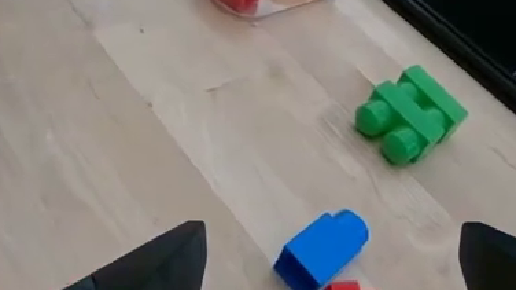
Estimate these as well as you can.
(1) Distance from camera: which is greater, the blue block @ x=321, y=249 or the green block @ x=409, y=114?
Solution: The green block.
